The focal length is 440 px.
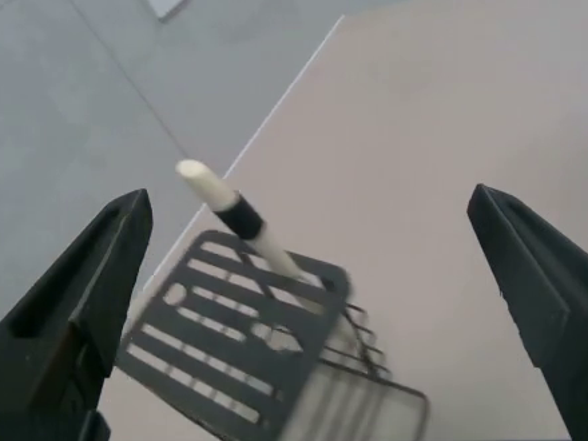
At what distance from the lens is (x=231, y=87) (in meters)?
0.80

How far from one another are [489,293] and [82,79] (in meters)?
0.57

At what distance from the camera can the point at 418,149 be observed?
24.96 inches

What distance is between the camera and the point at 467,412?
1.194ft

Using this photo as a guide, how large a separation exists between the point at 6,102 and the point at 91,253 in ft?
1.74

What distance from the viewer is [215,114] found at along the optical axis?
2.530ft

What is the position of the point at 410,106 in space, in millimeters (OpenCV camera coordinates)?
(190, -188, 720)

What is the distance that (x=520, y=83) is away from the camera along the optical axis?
2.097 feet

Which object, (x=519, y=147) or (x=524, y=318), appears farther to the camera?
(x=519, y=147)

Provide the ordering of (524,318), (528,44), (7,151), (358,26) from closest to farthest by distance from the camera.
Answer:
(524,318) → (7,151) → (528,44) → (358,26)

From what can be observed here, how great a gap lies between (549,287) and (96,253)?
97 millimetres

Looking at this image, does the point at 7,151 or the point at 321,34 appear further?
the point at 321,34

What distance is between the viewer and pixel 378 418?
1.276 ft

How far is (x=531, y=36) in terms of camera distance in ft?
2.31

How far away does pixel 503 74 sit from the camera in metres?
0.67

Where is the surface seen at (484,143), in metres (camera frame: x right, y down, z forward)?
(0.252, -0.102, 0.583)

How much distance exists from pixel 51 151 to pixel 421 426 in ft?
1.75

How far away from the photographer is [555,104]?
578 millimetres

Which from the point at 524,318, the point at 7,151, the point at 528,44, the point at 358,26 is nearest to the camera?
the point at 524,318

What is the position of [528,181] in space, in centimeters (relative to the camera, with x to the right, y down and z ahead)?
(27.1, -4.6, 51.0)

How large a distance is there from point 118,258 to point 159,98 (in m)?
0.63

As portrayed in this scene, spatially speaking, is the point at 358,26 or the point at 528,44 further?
the point at 358,26

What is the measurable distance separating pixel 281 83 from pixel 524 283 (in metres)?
0.87
